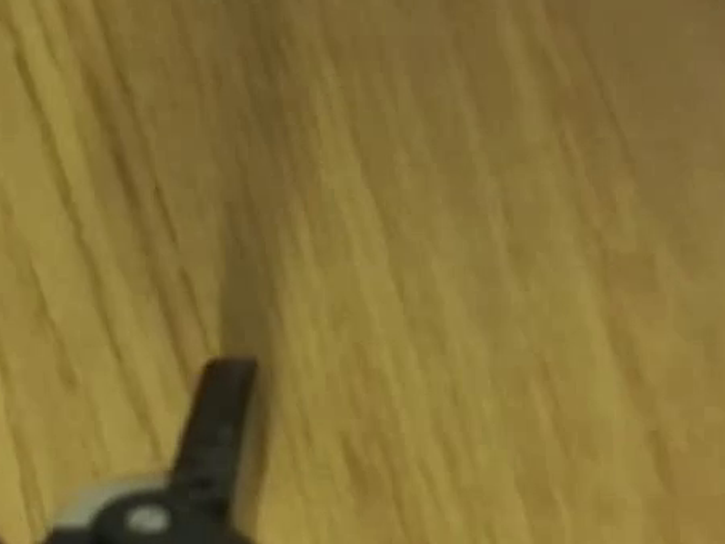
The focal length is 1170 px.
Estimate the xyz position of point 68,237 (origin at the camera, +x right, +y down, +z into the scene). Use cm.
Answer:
(-4.5, -0.5, 17.7)

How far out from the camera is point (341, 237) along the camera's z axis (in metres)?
0.172

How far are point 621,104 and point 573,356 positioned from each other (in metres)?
0.037

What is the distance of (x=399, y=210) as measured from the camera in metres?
0.171

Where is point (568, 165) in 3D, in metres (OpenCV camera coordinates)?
(0.030, -0.015, 0.169)

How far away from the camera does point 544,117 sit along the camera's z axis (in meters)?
0.171

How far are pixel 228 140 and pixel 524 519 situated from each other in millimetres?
70

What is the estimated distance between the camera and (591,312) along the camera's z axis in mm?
165

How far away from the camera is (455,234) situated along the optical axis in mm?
170

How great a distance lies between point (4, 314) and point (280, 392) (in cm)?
4.5

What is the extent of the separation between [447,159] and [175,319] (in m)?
0.046

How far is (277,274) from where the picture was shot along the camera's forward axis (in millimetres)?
172

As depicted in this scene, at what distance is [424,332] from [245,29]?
0.054 m

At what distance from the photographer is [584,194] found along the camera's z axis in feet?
0.551

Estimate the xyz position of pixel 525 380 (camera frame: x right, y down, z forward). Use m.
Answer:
(0.023, 0.015, 0.165)

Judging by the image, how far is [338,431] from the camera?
0.167 metres

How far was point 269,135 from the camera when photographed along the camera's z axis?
0.577 feet

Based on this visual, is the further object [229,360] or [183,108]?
[183,108]
